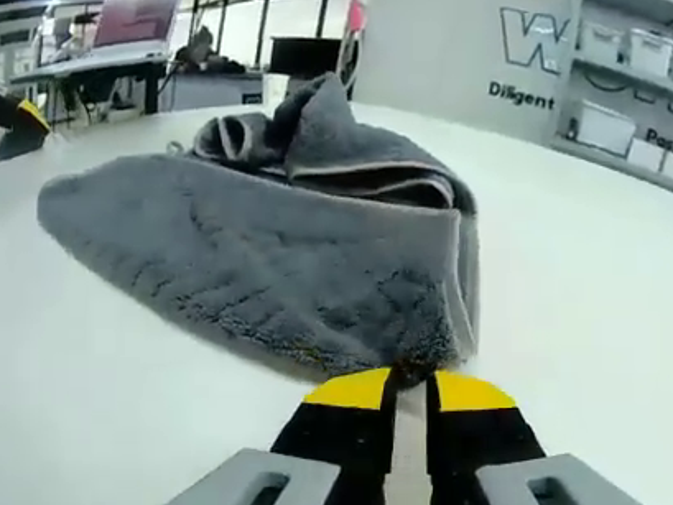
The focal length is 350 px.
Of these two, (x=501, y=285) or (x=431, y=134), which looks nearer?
(x=501, y=285)

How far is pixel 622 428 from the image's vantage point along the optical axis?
0.10m

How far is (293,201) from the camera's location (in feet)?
0.76

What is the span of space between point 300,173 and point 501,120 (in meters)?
2.54

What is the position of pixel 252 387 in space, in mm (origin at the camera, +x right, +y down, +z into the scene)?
(-35, 54, 130)

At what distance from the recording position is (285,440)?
2.79 inches

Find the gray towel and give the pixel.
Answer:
(273, 239)

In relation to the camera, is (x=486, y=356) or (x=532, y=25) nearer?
(x=486, y=356)

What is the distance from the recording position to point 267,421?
0.383 ft

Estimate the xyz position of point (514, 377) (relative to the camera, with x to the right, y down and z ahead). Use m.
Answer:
(0.079, 0.060, 0.138)

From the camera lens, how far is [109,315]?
0.492ft

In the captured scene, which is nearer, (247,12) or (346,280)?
(346,280)

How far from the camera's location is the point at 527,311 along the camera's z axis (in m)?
0.18

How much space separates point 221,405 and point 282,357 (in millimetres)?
36

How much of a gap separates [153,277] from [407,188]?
0.19m

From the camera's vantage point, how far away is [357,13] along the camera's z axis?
224.7 centimetres

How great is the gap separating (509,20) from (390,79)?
3.490 ft

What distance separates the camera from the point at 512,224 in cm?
30.3
